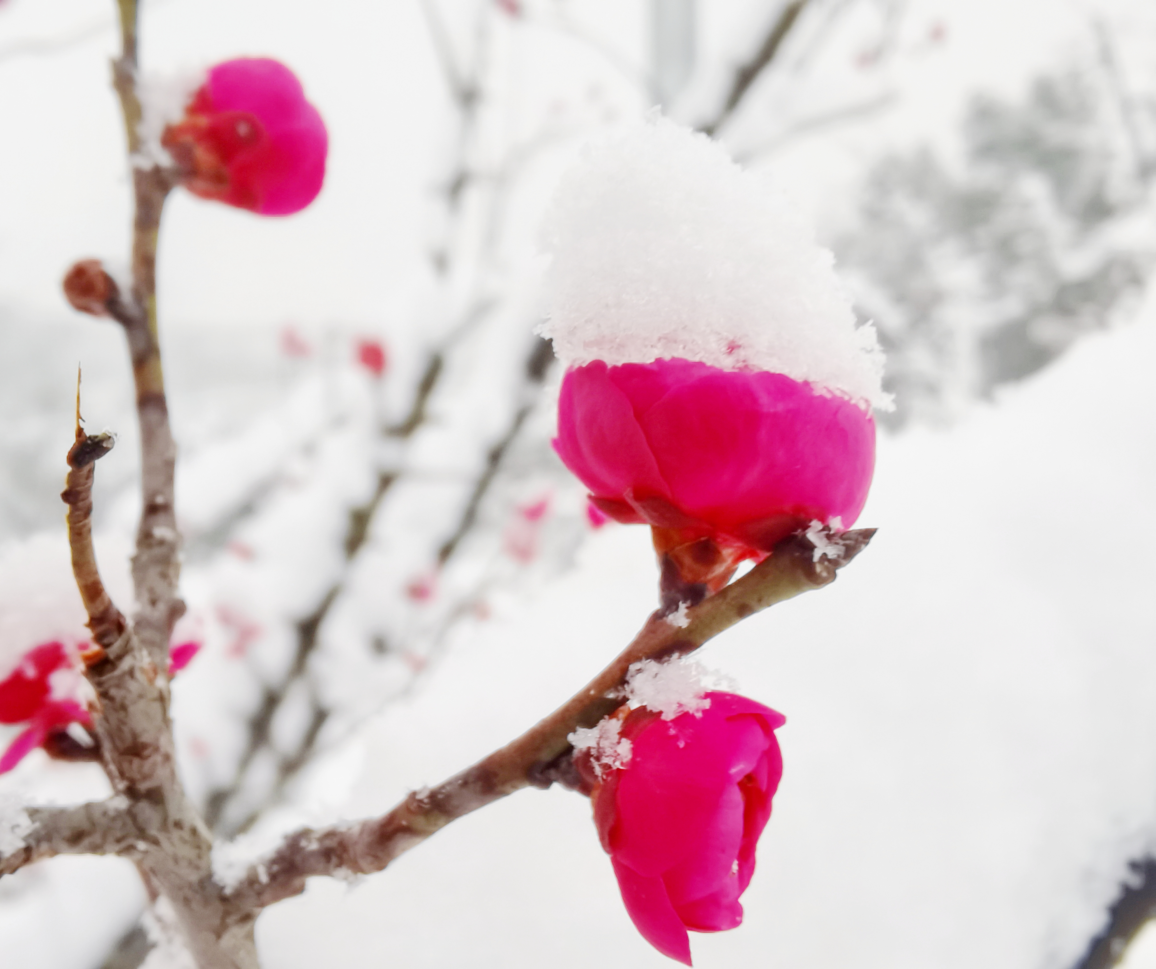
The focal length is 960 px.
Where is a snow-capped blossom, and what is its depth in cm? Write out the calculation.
Location: (704, 352)
Edges: (628, 137), (770, 547)
Apparent size = √((770 - 628)² + (547 - 137)²) = 434 px
Actual size ≈ 2.2 cm
Distance = focal length · actual size / apparent size = 960 · 2.2 / 434 = 4.9 cm
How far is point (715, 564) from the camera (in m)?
0.051
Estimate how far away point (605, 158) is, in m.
0.053
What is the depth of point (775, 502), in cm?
4.7
